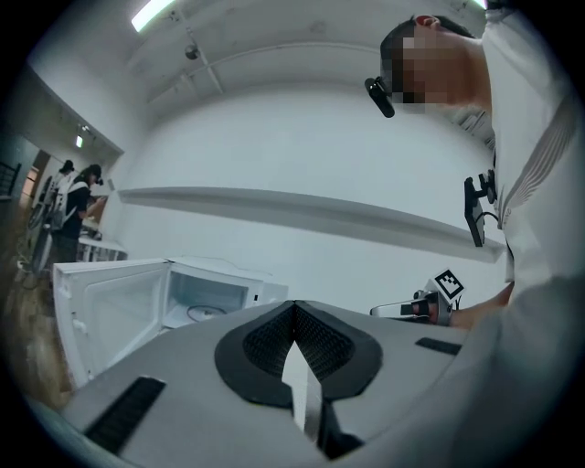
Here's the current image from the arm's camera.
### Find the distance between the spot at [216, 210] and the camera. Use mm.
Roughly 999 millimetres.

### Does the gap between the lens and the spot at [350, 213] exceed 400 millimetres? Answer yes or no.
Yes.

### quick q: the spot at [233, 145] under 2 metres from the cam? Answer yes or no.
Yes.

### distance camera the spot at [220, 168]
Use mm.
Roughly 886 millimetres.

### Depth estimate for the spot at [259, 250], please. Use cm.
Roughly 87.5 centimetres.

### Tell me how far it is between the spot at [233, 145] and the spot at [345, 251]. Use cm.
Roughly 114.3 centimetres.

